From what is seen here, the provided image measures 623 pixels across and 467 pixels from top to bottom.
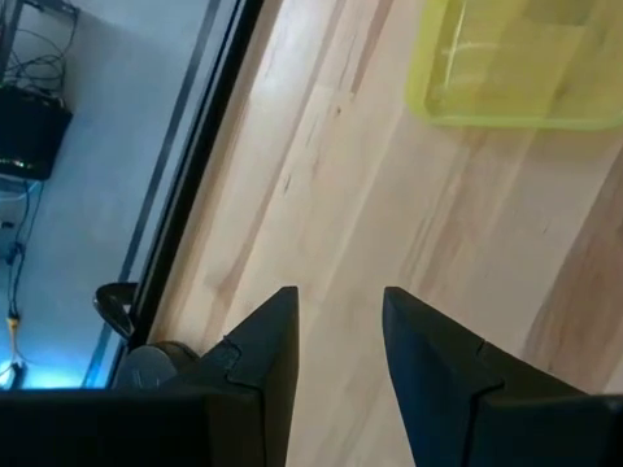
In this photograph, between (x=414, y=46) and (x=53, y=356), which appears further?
(x=53, y=356)

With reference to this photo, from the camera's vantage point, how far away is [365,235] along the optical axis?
1.017 ft

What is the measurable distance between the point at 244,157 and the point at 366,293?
0.17 meters

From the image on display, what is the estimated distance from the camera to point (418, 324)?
0.08m

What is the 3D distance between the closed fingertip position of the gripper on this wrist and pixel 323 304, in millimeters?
218

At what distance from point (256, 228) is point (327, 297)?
9.5 centimetres

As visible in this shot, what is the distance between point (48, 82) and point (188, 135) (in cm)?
256.5

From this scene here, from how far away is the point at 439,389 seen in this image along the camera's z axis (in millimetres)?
71

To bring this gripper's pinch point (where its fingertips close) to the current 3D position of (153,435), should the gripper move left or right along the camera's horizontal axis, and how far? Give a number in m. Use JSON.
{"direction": "left", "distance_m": 0.023}

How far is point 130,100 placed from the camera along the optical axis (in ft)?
6.71

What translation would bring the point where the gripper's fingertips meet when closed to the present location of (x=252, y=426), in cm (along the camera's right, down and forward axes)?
(-1.7, 0.5, -5.5)

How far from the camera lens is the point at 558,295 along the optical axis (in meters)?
0.24

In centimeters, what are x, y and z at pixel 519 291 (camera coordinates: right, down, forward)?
(12.3, 3.4, 24.8)

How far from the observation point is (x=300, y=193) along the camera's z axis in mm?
348

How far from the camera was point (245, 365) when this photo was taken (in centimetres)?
6.6

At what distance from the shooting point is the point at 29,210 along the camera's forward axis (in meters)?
2.59

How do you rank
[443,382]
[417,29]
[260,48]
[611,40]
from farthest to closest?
[260,48], [417,29], [611,40], [443,382]

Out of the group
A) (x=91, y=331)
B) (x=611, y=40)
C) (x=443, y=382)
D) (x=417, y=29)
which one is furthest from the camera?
(x=91, y=331)

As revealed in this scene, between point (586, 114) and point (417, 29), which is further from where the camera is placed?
point (417, 29)

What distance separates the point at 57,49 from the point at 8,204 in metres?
0.99

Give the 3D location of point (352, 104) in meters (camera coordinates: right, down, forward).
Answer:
(0.032, -0.100, 0.327)

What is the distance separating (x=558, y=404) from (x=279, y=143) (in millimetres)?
340

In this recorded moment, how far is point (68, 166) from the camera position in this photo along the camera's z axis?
2.35 m

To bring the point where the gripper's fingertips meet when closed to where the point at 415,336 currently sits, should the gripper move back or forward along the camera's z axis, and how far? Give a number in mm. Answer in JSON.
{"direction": "back", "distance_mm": 30}

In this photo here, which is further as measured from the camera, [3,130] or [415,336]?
[3,130]

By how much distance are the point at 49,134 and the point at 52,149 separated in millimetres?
92

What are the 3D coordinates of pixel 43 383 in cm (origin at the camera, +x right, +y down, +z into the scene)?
(-150.1, 84.0, 231.2)
